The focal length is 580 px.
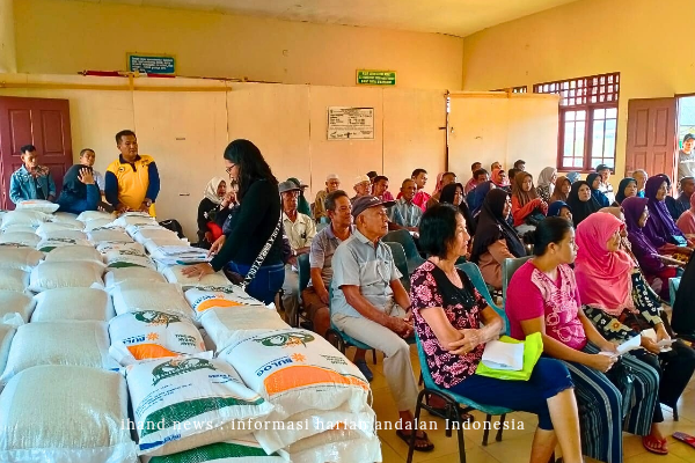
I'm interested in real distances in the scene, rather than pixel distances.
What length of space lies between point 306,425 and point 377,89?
24.7ft

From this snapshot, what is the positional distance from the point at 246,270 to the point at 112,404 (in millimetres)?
1448

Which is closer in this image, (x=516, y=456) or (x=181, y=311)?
(x=181, y=311)

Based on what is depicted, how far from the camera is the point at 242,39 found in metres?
10.5

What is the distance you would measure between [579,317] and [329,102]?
6162mm

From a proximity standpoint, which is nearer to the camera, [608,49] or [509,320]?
[509,320]

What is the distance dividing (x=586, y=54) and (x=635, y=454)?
8385 millimetres

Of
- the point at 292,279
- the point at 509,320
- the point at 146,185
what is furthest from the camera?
the point at 146,185

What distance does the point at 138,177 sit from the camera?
16.6ft

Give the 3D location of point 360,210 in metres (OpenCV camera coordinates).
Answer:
(0.07, -0.12, 3.12)

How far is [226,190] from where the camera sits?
6.52 meters

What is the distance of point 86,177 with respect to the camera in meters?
4.54

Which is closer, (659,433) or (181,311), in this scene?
(181,311)

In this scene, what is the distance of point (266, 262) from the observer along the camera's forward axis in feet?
9.29

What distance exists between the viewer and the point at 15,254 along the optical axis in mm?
2738

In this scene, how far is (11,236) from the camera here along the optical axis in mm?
3357

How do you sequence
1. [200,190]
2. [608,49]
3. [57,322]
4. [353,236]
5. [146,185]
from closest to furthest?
[57,322], [353,236], [146,185], [200,190], [608,49]

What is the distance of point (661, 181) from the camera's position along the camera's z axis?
5273 mm

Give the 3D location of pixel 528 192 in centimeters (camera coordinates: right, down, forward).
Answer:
(206, -44, 657)

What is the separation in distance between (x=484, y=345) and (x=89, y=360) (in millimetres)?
1418

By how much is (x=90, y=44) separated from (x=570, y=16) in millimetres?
8009

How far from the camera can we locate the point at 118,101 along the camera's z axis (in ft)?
22.7

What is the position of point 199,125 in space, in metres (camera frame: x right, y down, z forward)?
(-1.90, -1.36, 7.42)
